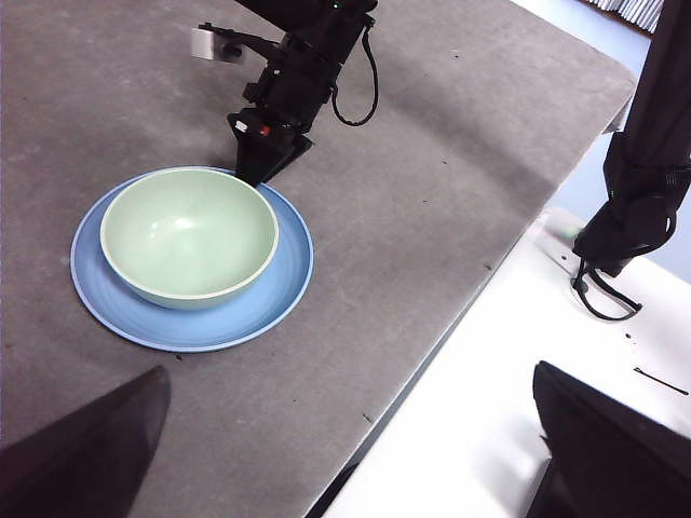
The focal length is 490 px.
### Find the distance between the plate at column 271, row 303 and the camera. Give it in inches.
17.2 in.

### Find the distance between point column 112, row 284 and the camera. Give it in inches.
16.3 in.

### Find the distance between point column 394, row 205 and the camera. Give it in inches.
21.6 in.

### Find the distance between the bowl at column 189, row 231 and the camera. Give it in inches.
18.4 in.

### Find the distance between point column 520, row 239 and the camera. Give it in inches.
22.1 in.

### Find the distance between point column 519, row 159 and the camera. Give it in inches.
25.7 in.

